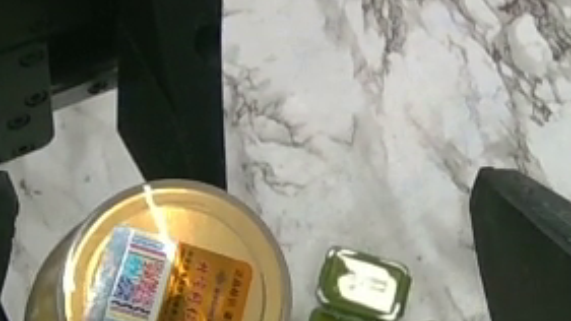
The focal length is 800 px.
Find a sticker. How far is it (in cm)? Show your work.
Location: (169, 299)
Edges: (95, 274), (241, 319)
Size in the image = √((241 − 95)² + (319 − 274)²) = 153 px
Actual size ≈ 2.5 cm
Distance = focal length × actual size / size in the image = 800 × 2.5 / 153 = 13.1 cm
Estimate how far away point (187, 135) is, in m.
0.194
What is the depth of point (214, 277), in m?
0.134
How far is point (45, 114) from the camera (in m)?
0.217
